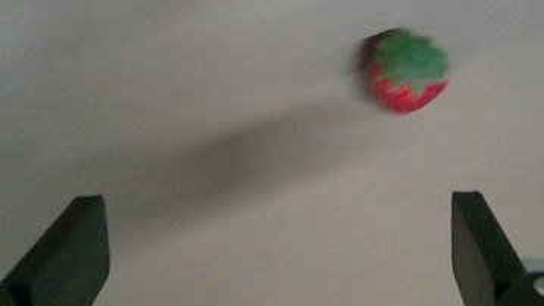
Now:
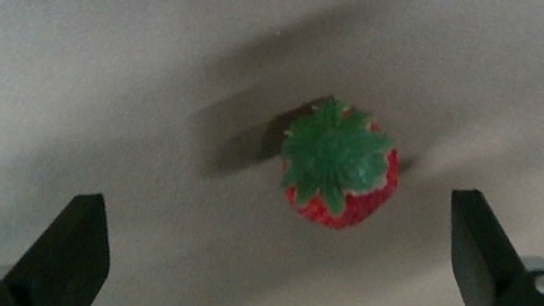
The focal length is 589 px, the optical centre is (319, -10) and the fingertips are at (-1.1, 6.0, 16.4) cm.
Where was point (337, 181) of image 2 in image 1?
[420, 74]
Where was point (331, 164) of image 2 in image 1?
[416, 64]
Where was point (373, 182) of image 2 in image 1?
[442, 77]
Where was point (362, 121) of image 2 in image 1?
[431, 41]
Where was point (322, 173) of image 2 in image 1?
[410, 69]
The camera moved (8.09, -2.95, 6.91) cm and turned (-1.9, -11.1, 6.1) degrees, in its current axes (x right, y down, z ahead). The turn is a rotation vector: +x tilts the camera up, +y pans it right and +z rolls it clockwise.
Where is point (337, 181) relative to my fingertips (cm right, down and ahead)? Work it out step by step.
Match in image 1: (420, 74)
Lens distortion: small
Without the rotation = (420, 74) rotated by (1.9, 11.1, -6.1) degrees = (550, 40)
Parallax in x = 550 - 337 = 213 px
Pixels from centre = 550 - 319 = 231 px
Depth = (focal length * move right - pixels from centre * move ahead) / parallax = (589 * 8.09 - 231 * 6.91) / 213 = (4765.01 - 1596.21) / 213 = 3168.8 / 213 = 14.9 cm
Right of the camera = (x - centre x) * depth / focal length = (337 - 319) * 14.9 / 589 = 0.5 cm
Down from the camera = (y - centre y) * depth / focal length = (181 - (-10)) * 14.9 / 589 = 4.8 cm
Offset = (right, down, depth) - fingertips = (0.5, 4.8, 14.9) - (-1.1, 6.0, 16.4) = (1.6, -1.2, -1.5) cm
Between the fingers? maybe
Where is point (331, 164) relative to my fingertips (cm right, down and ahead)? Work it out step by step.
Match in image 1: (416, 64)
Lens distortion: small
Without the rotation = (416, 64) rotated by (1.9, 11.1, -6.1) degrees = (545, 30)
Parallax in x = 545 - 331 = 214 px
Pixels from centre = 545 - 319 = 226 px
Depth = (focal length * move right - pixels from centre * move ahead) / parallax = (589 * 8.09 - 226 * 6.91) / 214 = (4765.01 - 1561.66) / 214 = 3203.35 / 214 = 15.0 cm
Right of the camera = (x - centre x) * depth / focal length = (331 - 319) * 15.0 / 589 = 0.3 cm
Down from the camera = (y - centre y) * depth / focal length = (164 - (-10)) * 15.0 / 589 = 4.4 cm
Offset = (right, down, depth) - fingertips = (0.3, 4.4, 15.0) - (-1.1, 6.0, 16.4) = (1.4, -1.6, -1.4) cm
Between the fingers? maybe
